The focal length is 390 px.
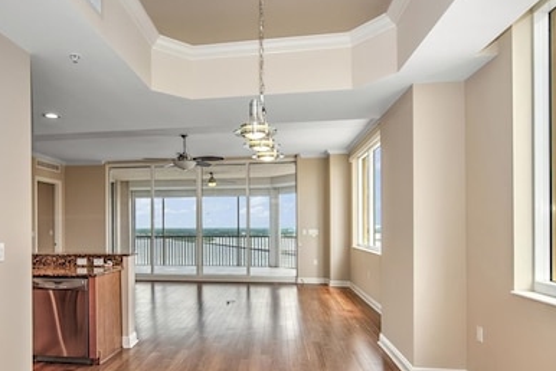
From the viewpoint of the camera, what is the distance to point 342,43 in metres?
3.59

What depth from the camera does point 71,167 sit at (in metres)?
8.77

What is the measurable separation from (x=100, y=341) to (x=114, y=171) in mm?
6147

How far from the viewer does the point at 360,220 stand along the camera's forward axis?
7.80 meters

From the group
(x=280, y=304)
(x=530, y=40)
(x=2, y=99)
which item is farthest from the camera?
(x=280, y=304)

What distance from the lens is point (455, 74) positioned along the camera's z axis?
11.3ft

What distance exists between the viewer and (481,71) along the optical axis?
3323 millimetres

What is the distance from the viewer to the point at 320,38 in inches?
140

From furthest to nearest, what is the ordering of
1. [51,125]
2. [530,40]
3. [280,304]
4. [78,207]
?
[78,207] > [280,304] > [51,125] > [530,40]

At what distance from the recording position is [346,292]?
7.50 metres

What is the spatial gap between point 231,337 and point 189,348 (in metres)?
0.61

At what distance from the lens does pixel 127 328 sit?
4.02 m

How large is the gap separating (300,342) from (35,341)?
9.14 feet

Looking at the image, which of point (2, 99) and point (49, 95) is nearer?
point (2, 99)

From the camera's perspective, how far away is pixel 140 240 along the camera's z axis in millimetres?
8939

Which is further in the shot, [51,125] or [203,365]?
[51,125]

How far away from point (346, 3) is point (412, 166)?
4.77ft

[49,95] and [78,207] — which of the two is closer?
[49,95]

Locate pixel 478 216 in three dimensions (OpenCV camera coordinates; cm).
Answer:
(156, 27, 331)

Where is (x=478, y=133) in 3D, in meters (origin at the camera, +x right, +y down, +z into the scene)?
(1.54, -0.39, 3.35)

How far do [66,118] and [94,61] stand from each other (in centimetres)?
178

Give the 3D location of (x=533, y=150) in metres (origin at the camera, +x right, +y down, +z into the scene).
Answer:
(1.64, -0.21, 2.82)

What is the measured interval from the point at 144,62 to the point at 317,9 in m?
1.44
